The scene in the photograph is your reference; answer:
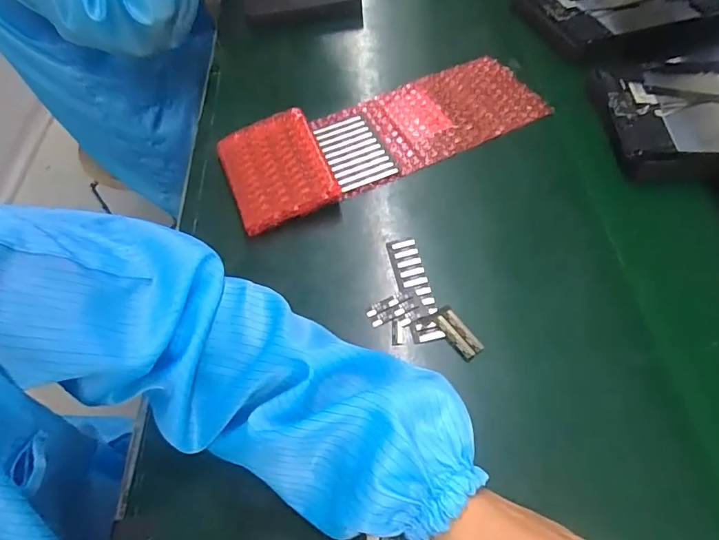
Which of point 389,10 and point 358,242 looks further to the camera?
point 389,10

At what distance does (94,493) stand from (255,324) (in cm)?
27.2

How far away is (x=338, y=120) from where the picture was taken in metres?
0.50

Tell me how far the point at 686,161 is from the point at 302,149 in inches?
14.11

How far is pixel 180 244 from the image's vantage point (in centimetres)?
30.3

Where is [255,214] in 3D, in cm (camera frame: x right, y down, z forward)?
(-9.5, -5.1, 42.2)

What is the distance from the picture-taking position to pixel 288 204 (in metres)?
0.42

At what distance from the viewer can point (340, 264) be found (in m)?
0.40

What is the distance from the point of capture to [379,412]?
23.7cm

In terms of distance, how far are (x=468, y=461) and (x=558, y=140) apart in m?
0.38

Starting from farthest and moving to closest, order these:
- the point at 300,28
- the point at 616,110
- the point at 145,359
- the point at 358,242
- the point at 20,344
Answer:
the point at 300,28, the point at 616,110, the point at 358,242, the point at 145,359, the point at 20,344

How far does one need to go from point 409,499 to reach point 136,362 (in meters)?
0.16

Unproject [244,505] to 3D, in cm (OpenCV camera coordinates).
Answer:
(-7.7, 15.9, 31.1)

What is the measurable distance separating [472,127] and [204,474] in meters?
0.40

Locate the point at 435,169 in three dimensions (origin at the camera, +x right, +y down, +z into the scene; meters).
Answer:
(0.076, -0.101, 0.461)

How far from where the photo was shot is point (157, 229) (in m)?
0.30

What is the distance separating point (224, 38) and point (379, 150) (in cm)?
32.6

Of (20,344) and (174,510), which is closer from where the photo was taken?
(20,344)

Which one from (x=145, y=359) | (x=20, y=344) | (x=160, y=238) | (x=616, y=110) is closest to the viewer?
(x=20, y=344)

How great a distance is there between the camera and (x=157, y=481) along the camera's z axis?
0.32 m

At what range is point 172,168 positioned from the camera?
783mm

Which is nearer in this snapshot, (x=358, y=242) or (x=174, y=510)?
(x=174, y=510)

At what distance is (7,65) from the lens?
66.0 cm
